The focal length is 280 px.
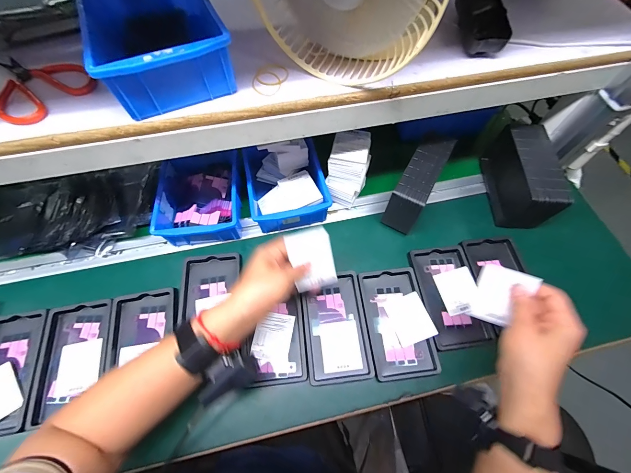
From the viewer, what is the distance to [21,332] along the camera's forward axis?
422mm

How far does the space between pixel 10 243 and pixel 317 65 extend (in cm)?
59.5

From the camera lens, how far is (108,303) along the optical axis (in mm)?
426

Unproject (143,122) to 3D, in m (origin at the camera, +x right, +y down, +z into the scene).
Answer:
(-0.189, -0.125, 0.306)

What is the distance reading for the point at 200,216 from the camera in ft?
1.55

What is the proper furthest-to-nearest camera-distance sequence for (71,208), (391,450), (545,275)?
1. (391,450)
2. (545,275)
3. (71,208)

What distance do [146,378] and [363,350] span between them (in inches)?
10.88

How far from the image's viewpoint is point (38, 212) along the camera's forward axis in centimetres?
51.4

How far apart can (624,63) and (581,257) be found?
0.33 m

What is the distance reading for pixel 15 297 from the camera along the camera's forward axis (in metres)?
0.45

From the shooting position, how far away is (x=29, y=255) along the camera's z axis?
18.70 inches

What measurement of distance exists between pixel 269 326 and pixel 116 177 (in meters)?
0.41

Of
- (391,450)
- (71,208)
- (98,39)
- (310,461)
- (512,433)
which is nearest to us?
(512,433)

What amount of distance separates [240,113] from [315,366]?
1.153 ft

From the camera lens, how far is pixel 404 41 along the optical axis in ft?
1.00

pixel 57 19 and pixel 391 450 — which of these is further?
pixel 391 450

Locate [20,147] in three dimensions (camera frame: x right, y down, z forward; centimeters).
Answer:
(-31.1, -9.4, 29.4)

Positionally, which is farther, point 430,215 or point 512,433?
point 430,215

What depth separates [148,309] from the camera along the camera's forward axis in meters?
0.43

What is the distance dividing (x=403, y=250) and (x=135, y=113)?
434 mm

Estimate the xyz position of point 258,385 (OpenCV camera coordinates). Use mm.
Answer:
(-81, 210, 394)

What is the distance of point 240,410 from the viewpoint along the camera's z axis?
38.5cm

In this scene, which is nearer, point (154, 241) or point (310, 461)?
point (310, 461)
